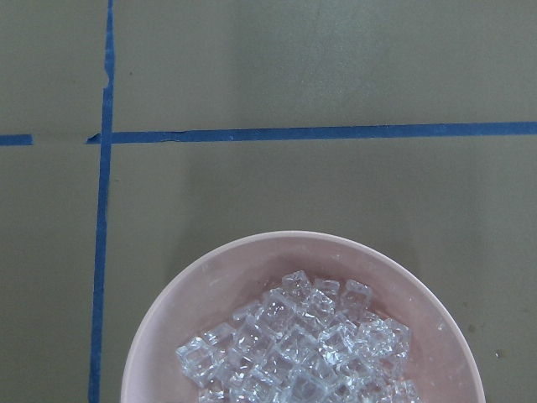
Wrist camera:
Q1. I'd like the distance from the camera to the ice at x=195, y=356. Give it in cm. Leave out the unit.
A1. 28

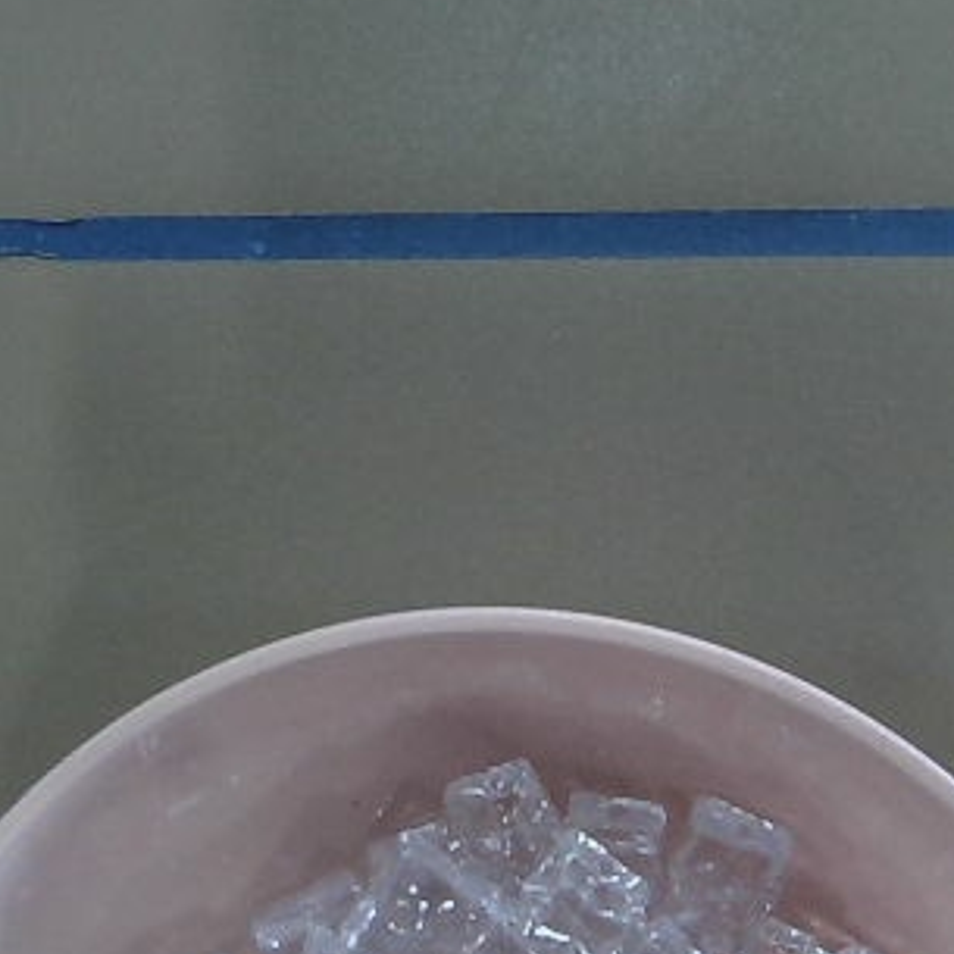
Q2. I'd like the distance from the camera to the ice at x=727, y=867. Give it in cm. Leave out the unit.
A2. 27

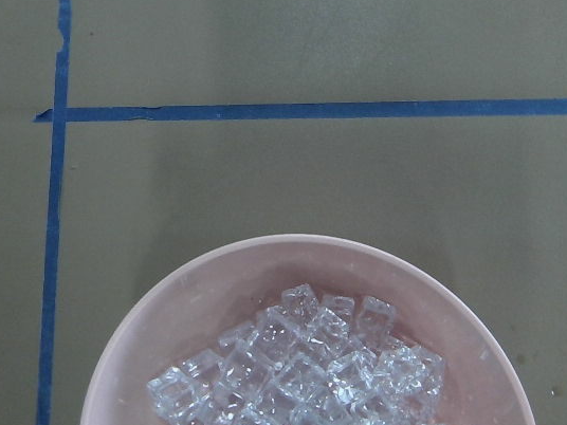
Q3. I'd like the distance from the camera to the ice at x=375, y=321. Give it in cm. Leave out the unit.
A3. 28

